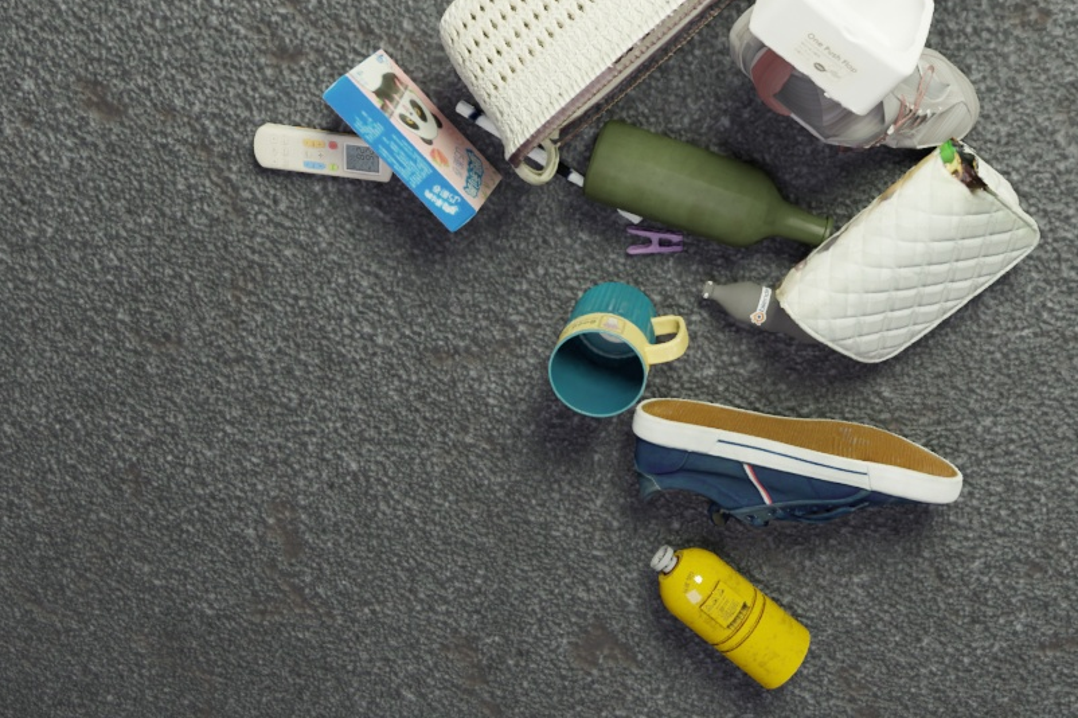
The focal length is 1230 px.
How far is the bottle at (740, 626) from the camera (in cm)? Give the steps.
Edges: (655, 553), (798, 669)
True span: about 17.7 cm
Span in the image = sqrt((798 - 655)^2 + (669 - 553)^2) = 184 px
Depth = focal length * true span / span in the image = 1230 * 17.7 / 184 = 118.3 cm
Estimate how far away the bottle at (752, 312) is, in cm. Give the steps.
Edges: (703, 286), (816, 342)
True span: about 11.0 cm
Span in the image = sqrt((816 - 703)^2 + (342 - 286)^2) = 126 px
Depth = focal length * true span / span in the image = 1230 * 11.0 / 126 = 107.4 cm
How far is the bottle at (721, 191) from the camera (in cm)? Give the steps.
Edges: (591, 154), (829, 234)
True span: about 20.9 cm
Span in the image = sqrt((829 - 591)^2 + (234 - 154)^2) = 251 px
Depth = focal length * true span / span in the image = 1230 * 20.9 / 251 = 102.4 cm
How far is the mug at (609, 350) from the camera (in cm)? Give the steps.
Edges: (648, 296), (571, 410)
True span: about 11.9 cm
Span in the image = sqrt((648 - 571)^2 + (410 - 296)^2) = 138 px
Depth = focal length * true span / span in the image = 1230 * 11.9 / 138 = 106.1 cm
